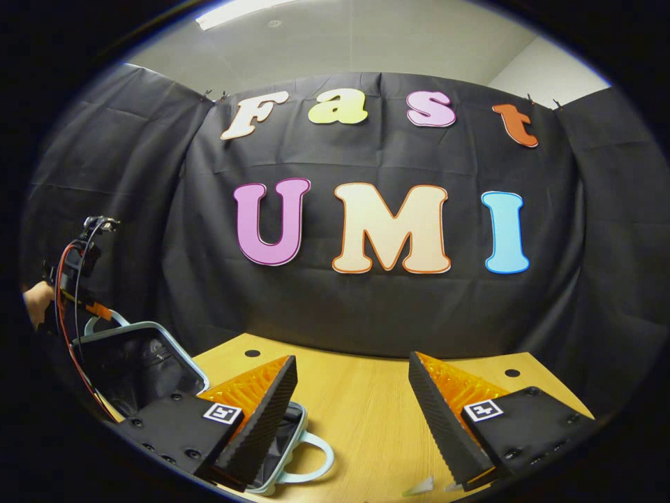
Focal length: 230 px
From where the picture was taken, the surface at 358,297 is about 67.9 cm away.
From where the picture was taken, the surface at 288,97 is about 78.3 cm away.
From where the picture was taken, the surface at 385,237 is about 66.1 cm away.
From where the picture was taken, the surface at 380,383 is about 52.7 cm away.
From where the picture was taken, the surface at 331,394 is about 47.7 cm away.
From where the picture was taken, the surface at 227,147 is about 80.8 cm away.
